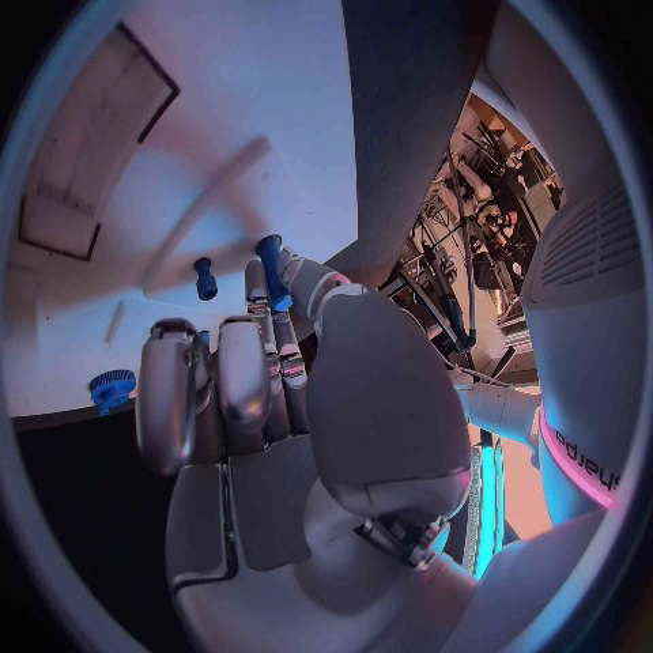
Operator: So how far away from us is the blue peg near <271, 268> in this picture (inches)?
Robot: 5.0 inches
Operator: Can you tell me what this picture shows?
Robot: A grey robotic hand grips a small blue part between its thumb and fingers above a pale tabletop where other blue parts lie, with a cluttered room in the background.
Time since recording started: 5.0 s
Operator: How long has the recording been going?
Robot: The recording has been going for 5.0 seconds.
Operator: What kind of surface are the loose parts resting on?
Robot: A smooth, pale tabletop.
